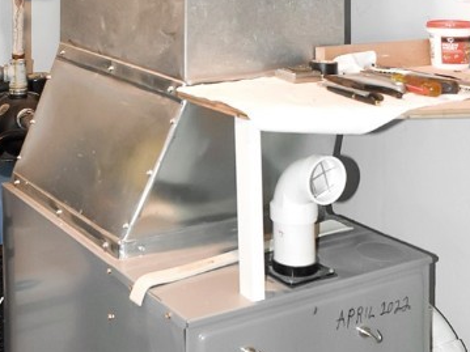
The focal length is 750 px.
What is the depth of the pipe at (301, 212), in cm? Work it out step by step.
Opposite edges: (322, 155), (280, 266)
Actual size ~ 17.3 cm
Apparent size = sqrt((322 - 280)**2 + (266 - 155)**2) = 119 px
Distance = focal length * actual size / apparent size = 750 * 17.3 / 119 = 109.0 cm
